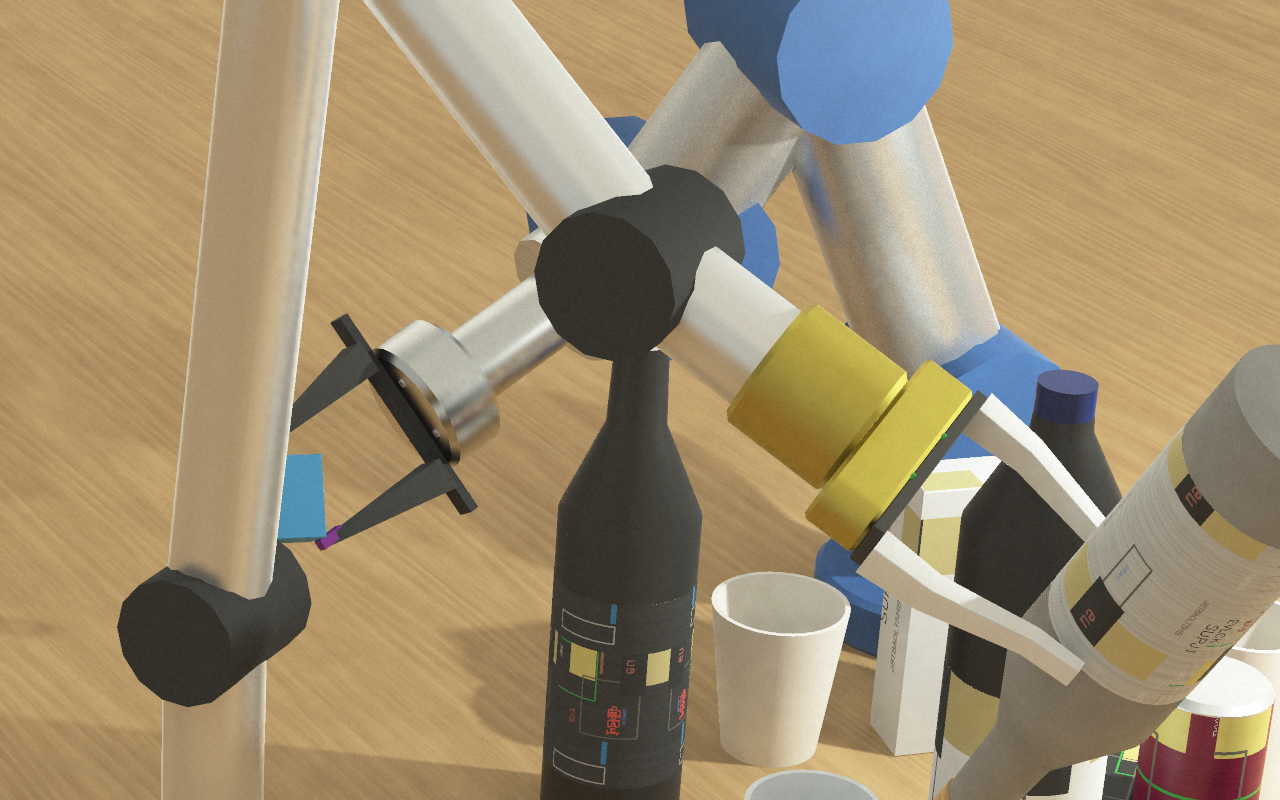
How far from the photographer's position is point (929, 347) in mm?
1945

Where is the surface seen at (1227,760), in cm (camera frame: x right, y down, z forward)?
(30.7, 18.8, 174.5)

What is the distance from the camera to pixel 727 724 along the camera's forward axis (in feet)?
6.210

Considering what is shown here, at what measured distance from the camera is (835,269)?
6.356 ft

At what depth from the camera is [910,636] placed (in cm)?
188.0

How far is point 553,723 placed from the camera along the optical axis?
1.785 m

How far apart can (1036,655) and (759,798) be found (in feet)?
1.035

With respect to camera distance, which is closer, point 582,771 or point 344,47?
point 582,771

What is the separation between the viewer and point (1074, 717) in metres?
1.433

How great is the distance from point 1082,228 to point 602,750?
108.0cm

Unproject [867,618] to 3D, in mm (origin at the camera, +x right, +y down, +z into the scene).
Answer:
(137, 131, 2011)

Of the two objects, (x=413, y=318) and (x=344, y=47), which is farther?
(x=344, y=47)

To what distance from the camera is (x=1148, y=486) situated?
138.1 cm

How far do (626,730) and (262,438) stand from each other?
28.5 cm

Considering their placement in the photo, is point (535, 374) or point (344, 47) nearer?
point (535, 374)

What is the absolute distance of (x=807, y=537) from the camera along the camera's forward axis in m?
2.166

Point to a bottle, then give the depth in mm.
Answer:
(623,604), 1734 mm

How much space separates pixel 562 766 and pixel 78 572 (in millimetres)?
414
